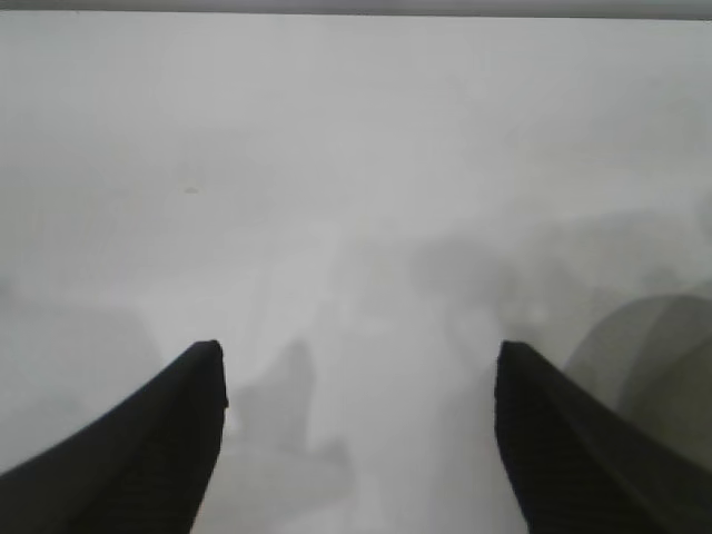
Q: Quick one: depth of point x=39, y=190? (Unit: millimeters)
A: Somewhere near 241 mm.
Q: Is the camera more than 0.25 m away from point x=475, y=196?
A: Yes
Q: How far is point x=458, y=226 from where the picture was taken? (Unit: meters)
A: Approximately 0.311 m.
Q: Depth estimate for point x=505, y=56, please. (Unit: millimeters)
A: About 357 mm from the camera.
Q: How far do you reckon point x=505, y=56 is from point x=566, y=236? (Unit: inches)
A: That's roughly 4.7 in.
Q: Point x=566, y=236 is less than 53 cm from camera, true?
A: Yes
